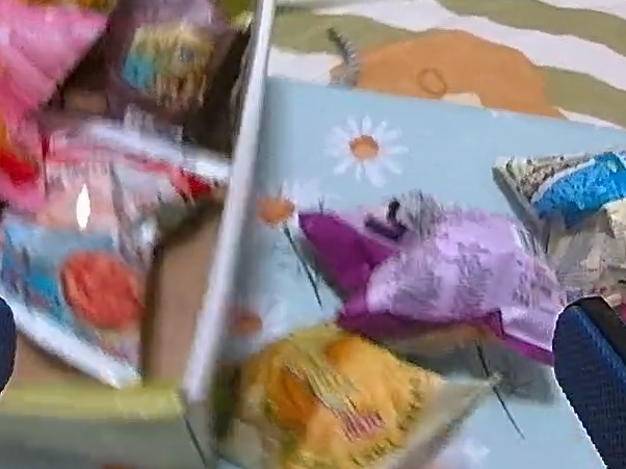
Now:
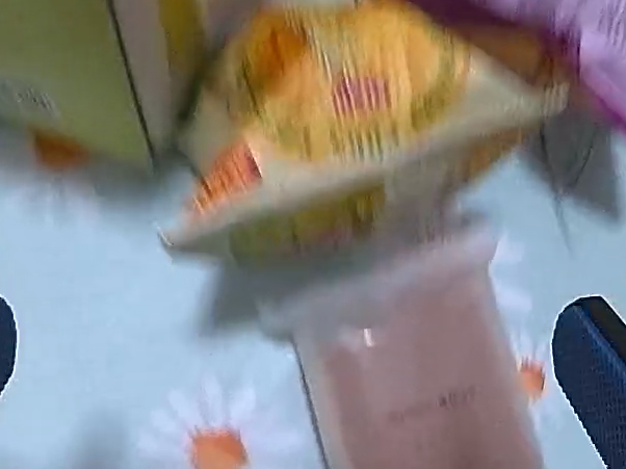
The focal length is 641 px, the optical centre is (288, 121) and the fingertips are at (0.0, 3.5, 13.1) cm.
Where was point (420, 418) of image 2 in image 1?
out of view
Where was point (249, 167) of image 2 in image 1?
out of view
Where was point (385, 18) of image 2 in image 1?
[359, 346]
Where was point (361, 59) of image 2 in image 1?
[355, 398]
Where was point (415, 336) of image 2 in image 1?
out of view
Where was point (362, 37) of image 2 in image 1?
[351, 379]
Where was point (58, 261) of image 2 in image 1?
out of view
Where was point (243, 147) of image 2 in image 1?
out of view
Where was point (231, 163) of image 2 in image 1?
out of view
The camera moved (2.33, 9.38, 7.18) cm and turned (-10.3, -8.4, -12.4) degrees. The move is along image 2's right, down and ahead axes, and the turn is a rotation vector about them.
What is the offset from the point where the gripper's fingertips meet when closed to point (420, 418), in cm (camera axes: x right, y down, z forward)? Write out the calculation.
Same point in image 1: out of view, so can't triangulate
Estimated depth ~ 20.1 cm
Right of the camera ~ 4.6 cm
Down from the camera ~ 10.2 cm
Offset = (right, down, depth) - fingertips = (4.6, 10.2, 20.1) - (0.0, 3.5, 13.1) = (4.6, 6.7, 7.0) cm
Between the fingers? no
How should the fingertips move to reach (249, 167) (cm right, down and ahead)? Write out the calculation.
Same point in image 1: out of view, so can't triangulate
Estimated depth ~ 16.9 cm
Right of the camera = (x - centre x) * depth / focal length = (249 - 288) * 16.9 / 641 = -1.0 cm
Down from the camera = (y - centre y) * depth / focal length = (167 - 121) * 16.9 / 641 = 1.2 cm
Offset = (right, down, depth) - fingertips = (-1.0, 1.2, 16.9) - (0.0, 3.5, 13.1) = (-1.0, -2.3, 3.8) cm
Between the fingers? no
